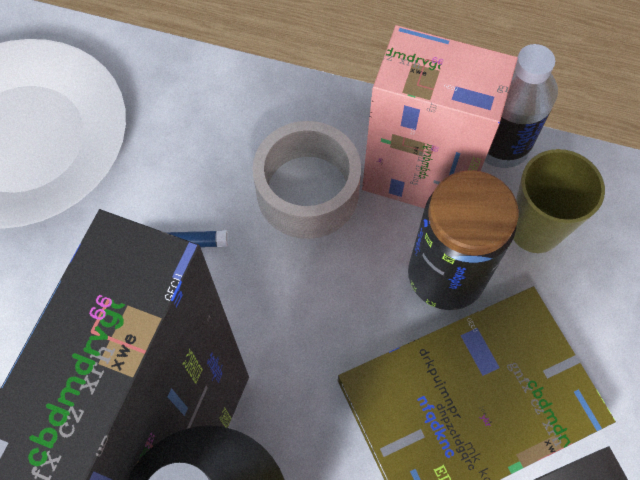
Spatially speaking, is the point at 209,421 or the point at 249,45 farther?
the point at 249,45

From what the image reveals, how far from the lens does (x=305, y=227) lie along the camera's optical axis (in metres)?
0.680

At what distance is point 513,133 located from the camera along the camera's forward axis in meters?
0.675

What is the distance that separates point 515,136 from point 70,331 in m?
0.448

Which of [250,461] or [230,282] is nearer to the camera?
[250,461]

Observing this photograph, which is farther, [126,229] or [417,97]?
[417,97]

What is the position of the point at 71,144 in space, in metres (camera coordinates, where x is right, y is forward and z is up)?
(-0.240, 0.739, 0.092)

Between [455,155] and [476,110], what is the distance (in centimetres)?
6.2

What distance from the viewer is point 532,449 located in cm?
60.6

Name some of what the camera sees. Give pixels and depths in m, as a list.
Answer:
- box (432, 113): 0.574 m
- cup (557, 196): 0.686 m

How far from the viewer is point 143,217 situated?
2.337ft

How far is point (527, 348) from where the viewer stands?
63.8 centimetres

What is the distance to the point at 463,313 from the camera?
675 mm

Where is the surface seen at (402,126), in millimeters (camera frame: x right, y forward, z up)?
(65, 603, 89)

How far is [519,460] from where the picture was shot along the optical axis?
0.602 metres

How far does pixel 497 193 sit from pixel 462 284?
84 millimetres

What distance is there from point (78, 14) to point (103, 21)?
0.029 meters

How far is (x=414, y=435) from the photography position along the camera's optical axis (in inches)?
24.02
